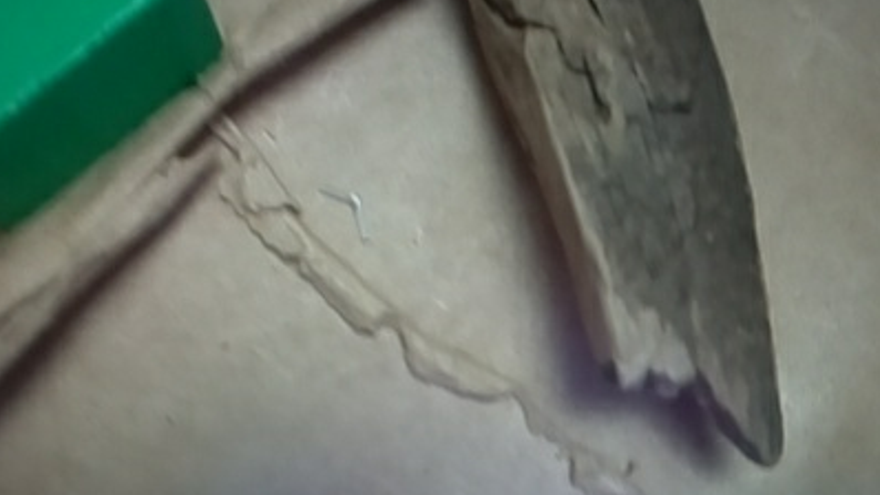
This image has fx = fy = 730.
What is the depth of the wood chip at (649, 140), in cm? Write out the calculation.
Actual span ≈ 2.1 cm
Edges: (539, 177), (732, 113)
Span in the image = sqrt((732 - 539)^2 + (177 - 113)^2) = 203 px
Distance from the camera = focal length * actual span / span in the image = 730 * 2.1 / 203 = 7.6 cm
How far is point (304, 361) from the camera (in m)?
0.079
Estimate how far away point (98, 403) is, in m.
0.076
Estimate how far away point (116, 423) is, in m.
0.076
